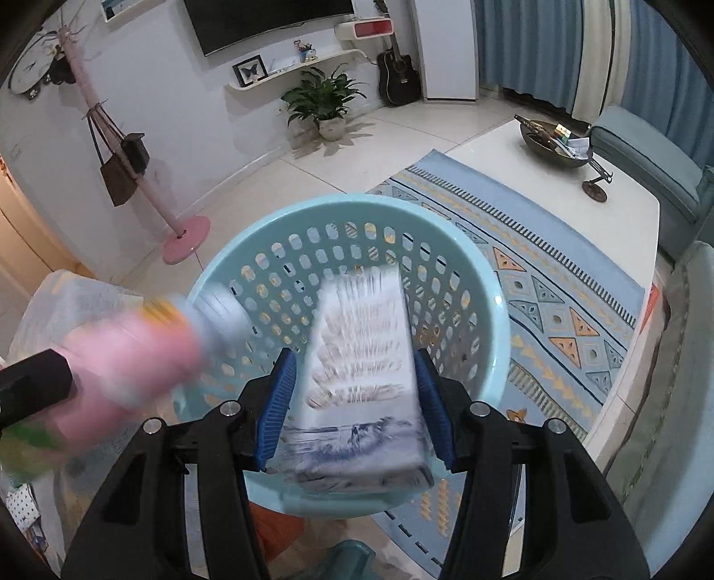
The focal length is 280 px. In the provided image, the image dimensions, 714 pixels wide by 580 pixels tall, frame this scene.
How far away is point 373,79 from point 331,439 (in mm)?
2359

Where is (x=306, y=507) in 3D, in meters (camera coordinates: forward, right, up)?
(0.118, -0.028, -0.123)

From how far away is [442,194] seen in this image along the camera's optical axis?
608mm

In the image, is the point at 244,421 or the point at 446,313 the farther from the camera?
the point at 446,313

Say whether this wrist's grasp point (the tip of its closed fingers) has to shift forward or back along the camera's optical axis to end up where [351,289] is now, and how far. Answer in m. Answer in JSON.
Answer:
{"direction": "forward", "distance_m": 0.035}

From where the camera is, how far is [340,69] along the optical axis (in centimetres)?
150.3

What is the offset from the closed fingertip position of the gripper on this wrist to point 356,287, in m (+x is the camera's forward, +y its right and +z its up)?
(0.036, -0.001, 0.038)

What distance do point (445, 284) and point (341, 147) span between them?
166.1cm

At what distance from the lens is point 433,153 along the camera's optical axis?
0.709 m

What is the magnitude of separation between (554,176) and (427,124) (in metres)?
1.343

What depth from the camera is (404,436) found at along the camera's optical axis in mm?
85

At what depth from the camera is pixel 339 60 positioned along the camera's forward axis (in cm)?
144.2

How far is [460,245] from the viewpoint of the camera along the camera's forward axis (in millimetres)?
201

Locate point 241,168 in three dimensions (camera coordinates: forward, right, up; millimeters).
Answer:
(1581, -766, 805)

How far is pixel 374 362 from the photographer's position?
4.55 inches

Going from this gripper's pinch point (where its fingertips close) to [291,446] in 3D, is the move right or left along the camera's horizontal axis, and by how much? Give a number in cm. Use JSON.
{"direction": "left", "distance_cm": 2.6}

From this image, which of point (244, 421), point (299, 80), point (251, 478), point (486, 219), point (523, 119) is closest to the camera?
point (244, 421)

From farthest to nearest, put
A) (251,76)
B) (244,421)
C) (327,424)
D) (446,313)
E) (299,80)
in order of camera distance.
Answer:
(299,80) > (251,76) > (446,313) > (327,424) > (244,421)

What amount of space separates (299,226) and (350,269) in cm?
8.1

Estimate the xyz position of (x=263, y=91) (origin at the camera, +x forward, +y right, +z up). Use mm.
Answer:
(1315, -587, 1244)

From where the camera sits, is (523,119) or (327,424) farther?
(523,119)

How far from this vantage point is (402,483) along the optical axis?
7.8 cm

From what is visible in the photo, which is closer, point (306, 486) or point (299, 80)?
point (306, 486)

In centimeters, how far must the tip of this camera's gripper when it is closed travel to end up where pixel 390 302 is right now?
3.9

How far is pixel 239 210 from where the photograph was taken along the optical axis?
142.1 cm

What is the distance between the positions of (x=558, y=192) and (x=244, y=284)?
76.0 cm

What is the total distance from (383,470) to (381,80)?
2.418 metres
